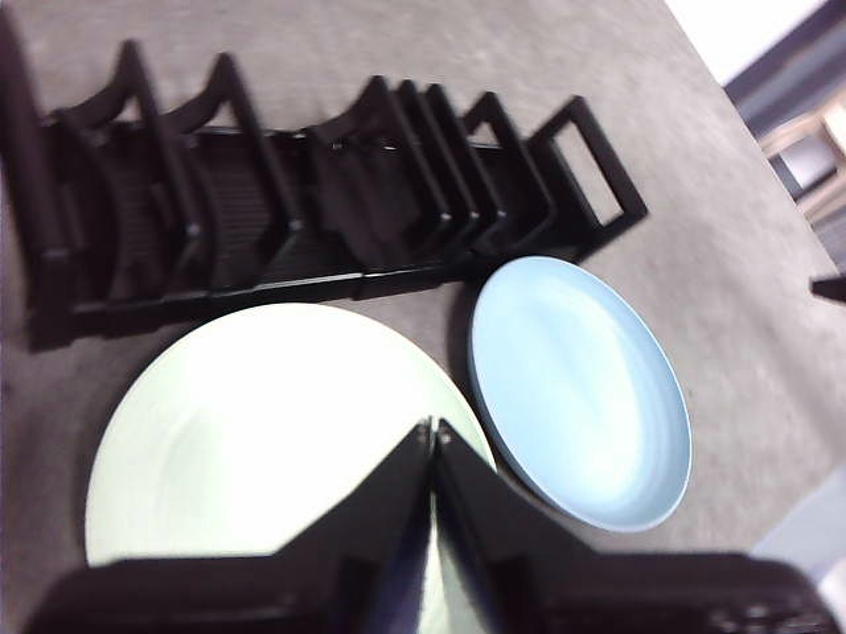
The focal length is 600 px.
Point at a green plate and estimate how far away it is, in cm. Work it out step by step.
Location: (266, 423)
Edges: (88, 496), (435, 363)
Size in pixels = sqrt((435 - 88)^2 + (496 - 363)^2) = 372 px
Real size ≈ 18.3 cm
Depth = focal length * real size / size in pixels = 600 * 18.3 / 372 = 29.5 cm
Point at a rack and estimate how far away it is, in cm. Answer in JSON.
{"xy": [306, 198], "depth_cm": 38.0}
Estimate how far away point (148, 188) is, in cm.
30.8
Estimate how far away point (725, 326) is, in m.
0.603
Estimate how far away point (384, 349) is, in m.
0.342
